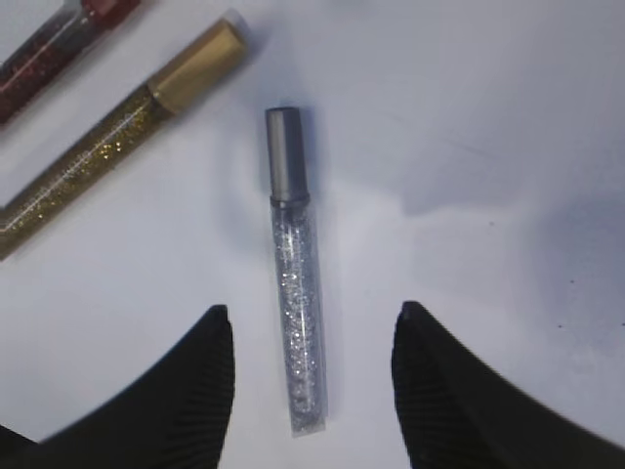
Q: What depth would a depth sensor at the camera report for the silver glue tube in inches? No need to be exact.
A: 7 inches.
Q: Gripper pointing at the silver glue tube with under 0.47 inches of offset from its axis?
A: No.
